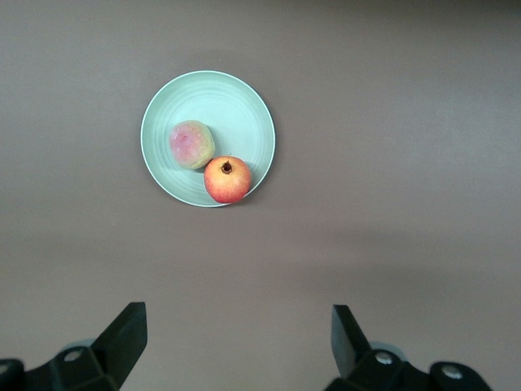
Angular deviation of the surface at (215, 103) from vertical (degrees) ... 88
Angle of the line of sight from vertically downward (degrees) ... 8
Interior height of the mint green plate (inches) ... 0.8
